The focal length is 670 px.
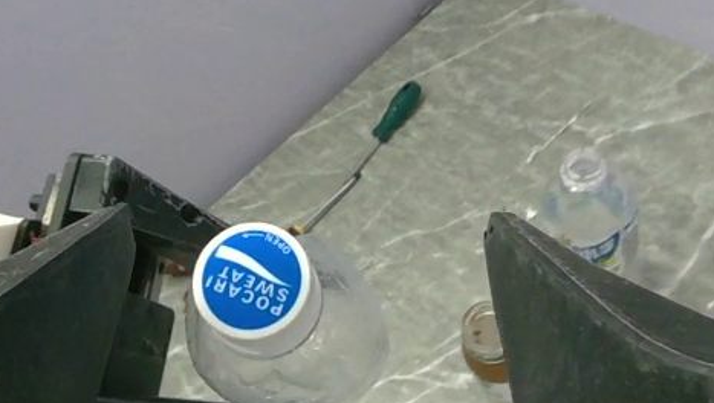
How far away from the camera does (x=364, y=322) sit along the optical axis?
206 mm

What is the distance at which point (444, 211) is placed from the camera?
73.1 centimetres

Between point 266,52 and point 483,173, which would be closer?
point 483,173

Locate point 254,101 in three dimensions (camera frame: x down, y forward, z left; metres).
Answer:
(-0.129, 0.842, 0.132)

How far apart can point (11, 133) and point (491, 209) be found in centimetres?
50.9

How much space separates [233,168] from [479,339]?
49.1 centimetres

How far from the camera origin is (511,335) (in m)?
0.131

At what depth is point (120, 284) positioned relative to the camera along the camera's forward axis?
141 mm

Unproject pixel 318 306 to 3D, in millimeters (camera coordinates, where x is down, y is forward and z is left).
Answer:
(26, 169, 10)

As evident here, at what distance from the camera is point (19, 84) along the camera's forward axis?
0.651 m

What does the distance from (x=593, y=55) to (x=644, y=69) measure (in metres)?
0.060

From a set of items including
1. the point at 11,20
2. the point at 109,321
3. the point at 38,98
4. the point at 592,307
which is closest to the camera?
the point at 592,307

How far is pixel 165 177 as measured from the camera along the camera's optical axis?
0.821 meters

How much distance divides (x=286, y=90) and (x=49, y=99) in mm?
300

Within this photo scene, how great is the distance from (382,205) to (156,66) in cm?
30.2

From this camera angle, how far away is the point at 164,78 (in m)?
0.746

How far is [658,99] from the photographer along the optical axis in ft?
2.349

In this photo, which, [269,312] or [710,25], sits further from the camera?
[710,25]

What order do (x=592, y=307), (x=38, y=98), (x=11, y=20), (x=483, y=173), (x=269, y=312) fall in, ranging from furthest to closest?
(x=483, y=173), (x=38, y=98), (x=11, y=20), (x=269, y=312), (x=592, y=307)

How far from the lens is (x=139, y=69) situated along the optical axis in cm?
72.2

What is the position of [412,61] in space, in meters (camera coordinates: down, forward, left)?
(-0.187, 0.876, -0.073)

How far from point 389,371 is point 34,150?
43.6 cm

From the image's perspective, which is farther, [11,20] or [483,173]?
[483,173]
